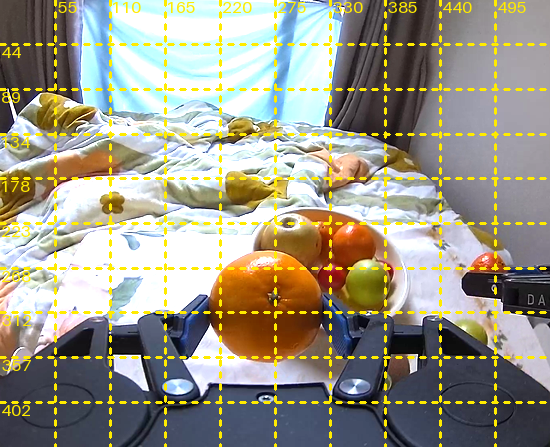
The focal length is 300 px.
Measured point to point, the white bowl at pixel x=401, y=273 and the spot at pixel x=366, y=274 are 7.0 cm apart.
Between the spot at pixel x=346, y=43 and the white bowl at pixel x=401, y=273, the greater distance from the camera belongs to the spot at pixel x=346, y=43.
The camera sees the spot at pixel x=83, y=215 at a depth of 60.9 cm.
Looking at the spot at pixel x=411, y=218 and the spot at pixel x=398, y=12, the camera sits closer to the spot at pixel x=411, y=218.
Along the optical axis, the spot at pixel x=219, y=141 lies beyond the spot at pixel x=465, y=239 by 61.7 cm.
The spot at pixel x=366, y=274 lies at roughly 30.6 cm from the camera.
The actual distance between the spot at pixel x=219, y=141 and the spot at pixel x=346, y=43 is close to 75.5 cm.
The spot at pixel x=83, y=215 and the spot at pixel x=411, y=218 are 88.5 cm apart.
